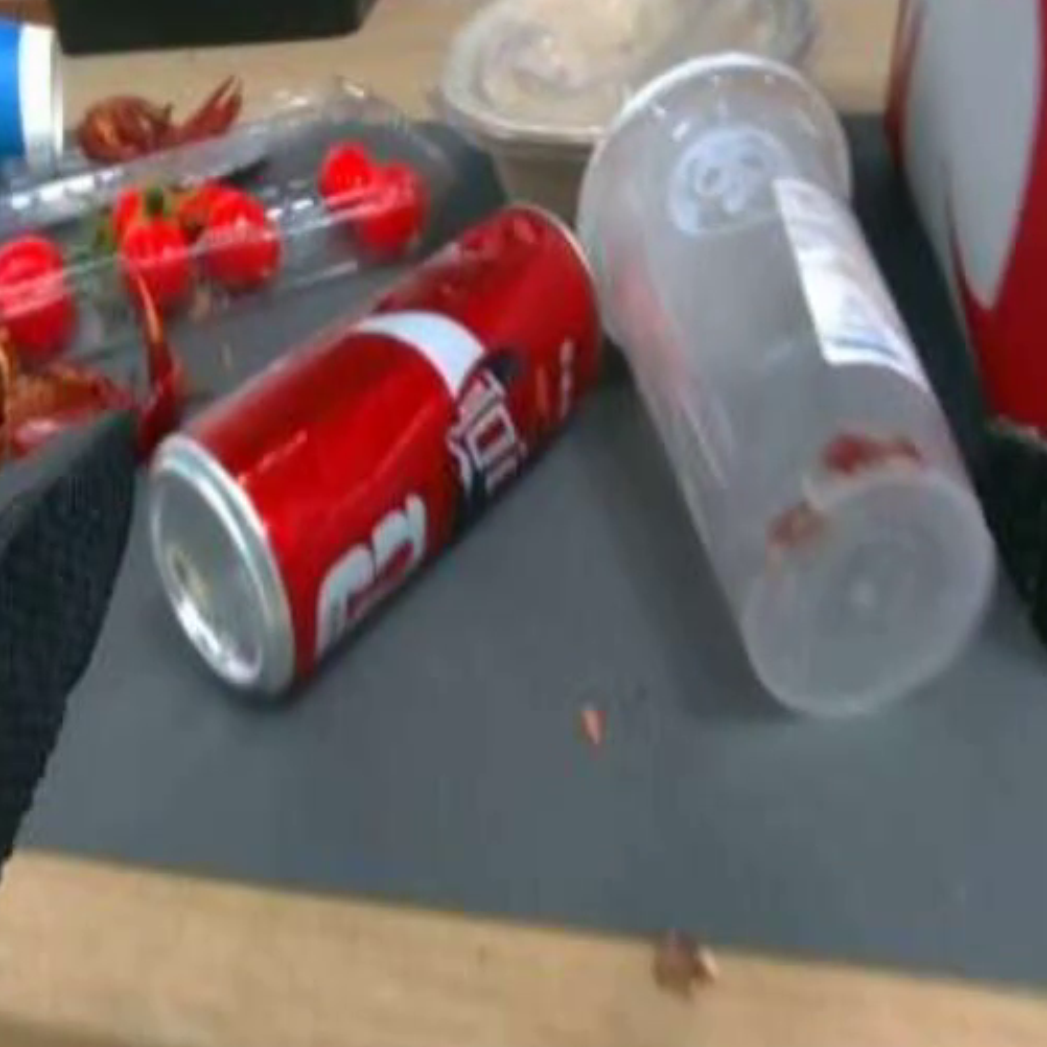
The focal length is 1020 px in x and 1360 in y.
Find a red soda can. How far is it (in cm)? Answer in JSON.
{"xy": [314, 490], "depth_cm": 21.9}
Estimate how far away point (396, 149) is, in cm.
39.3
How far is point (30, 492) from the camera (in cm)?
9.4
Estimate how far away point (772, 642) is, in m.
0.21
